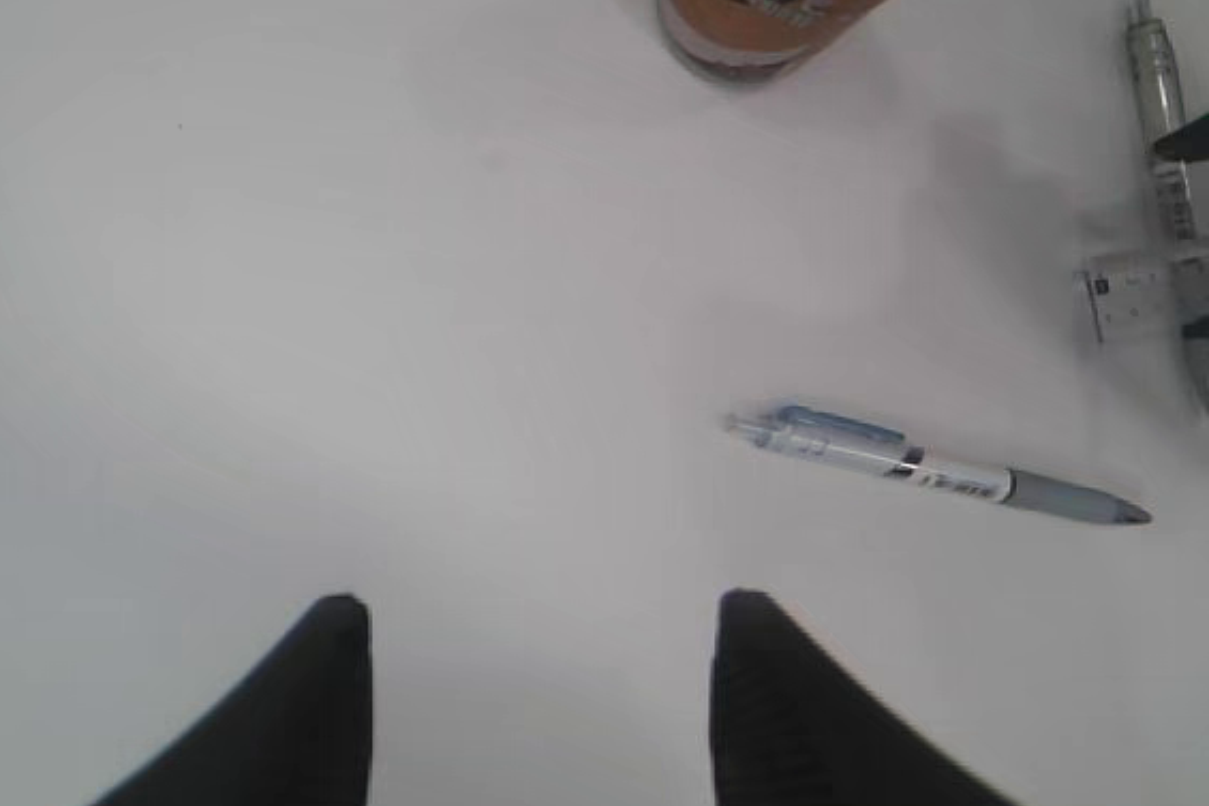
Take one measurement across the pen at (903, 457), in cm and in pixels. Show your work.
True span ≈ 13.9 cm
Endpoints: (736, 417), (1150, 517)
Apparent span = √((1150 - 736)² + (517 - 417)²) = 426 px
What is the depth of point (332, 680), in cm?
9.8
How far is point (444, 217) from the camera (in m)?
0.301
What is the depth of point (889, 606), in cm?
32.2
